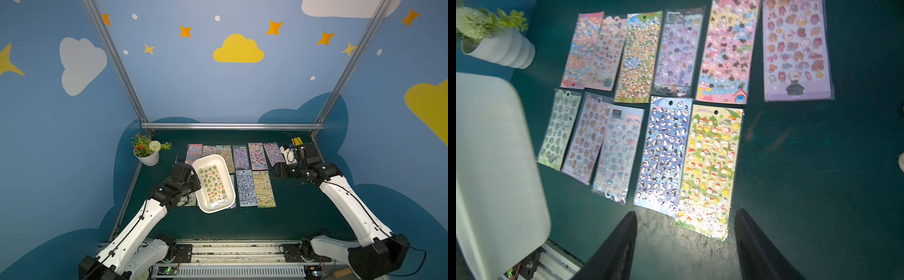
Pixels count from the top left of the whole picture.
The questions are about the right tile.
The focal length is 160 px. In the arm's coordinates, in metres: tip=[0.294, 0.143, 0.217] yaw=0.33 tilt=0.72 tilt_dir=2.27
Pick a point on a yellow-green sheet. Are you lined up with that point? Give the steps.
Yellow-green sheet: at (710, 169)
Going straight down, the gripper lands at: (717, 187)
Gap right in the picture ≈ -0.011 m
Gap up in the picture ≈ 0.029 m
Picture right, in the arm's axes = (cos(yaw), sin(yaw)) = (cos(0.33), sin(0.33)) = (0.946, 0.324)
Picture up, in the arm's axes = (-sin(yaw), cos(yaw)) = (-0.324, 0.946)
Move = gap right × picture right + gap up × picture up = -0.011 × (0.946, 0.324) + 0.029 × (-0.324, 0.946) = (-0.020, 0.024) m
Target = tip + move = (0.294, 0.143) + (-0.020, 0.024) = (0.274, 0.167) m
Distance to move = √((-0.020)² + 0.024²) = 0.031 m
Lined up (within 0.02 m)? 0.031 ≥ 0.02, so no
